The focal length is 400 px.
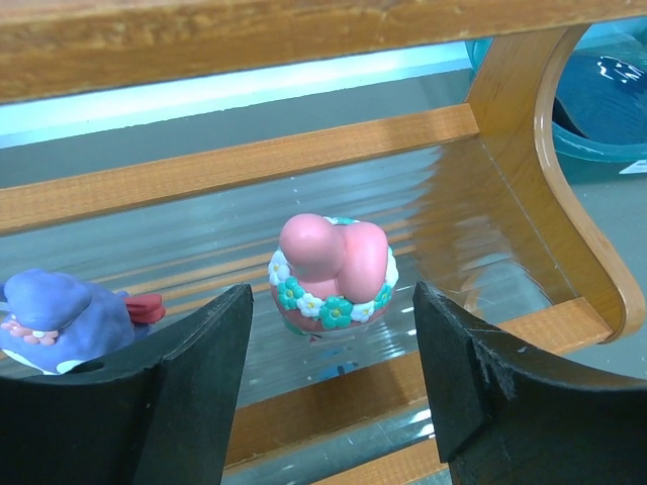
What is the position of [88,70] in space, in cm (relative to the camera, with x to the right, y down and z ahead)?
(-2.6, -1.9, 4.2)

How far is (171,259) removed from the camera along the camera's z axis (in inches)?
9.26

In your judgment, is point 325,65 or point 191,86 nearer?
point 191,86

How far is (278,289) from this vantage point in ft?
0.414

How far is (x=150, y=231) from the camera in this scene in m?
0.240

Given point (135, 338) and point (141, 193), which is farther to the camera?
point (141, 193)

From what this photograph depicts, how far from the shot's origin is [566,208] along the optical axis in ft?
0.602

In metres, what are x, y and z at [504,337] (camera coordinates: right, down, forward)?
(0.041, 0.022, 0.092)

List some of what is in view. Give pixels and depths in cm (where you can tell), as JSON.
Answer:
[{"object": "blue-purple toy", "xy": [63, 323], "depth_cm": 9.5}, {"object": "flower ring", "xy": [332, 271]}]

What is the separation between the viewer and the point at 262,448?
140 mm

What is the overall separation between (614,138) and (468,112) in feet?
1.015

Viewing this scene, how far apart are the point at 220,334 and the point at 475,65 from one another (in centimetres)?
40.6

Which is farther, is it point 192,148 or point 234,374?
point 192,148

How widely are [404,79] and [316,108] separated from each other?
122 millimetres

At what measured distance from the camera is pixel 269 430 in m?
0.143

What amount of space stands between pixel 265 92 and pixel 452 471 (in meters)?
0.430

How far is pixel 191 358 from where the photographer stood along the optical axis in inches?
3.46

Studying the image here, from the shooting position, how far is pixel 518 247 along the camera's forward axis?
20.0 cm
